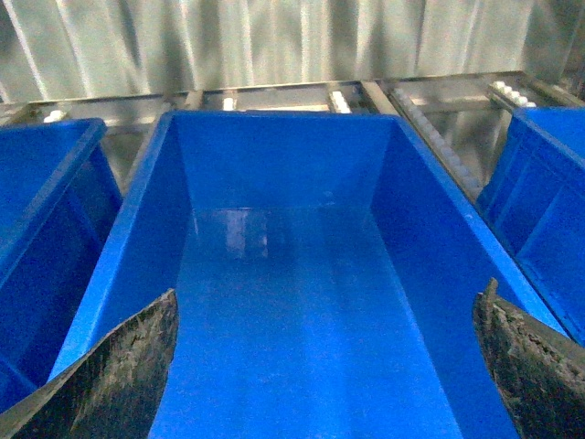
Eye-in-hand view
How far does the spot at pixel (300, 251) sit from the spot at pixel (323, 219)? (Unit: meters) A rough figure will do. 0.09 m
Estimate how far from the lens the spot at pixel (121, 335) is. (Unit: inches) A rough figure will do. 3 in
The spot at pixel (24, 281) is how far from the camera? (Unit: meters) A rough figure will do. 0.34 m
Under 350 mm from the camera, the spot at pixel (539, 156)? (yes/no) no
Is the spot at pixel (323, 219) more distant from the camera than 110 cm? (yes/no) no
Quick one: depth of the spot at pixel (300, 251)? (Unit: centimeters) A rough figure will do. 57 cm
